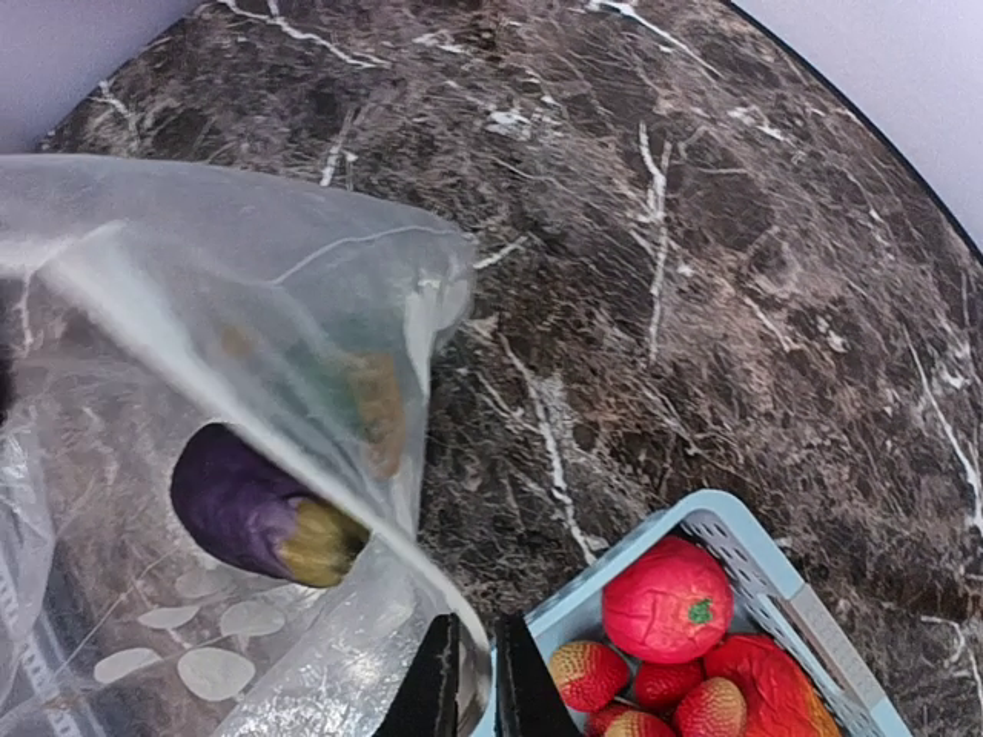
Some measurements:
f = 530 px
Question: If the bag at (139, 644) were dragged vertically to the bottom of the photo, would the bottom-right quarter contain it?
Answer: no

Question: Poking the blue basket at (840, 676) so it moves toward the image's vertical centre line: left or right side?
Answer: right

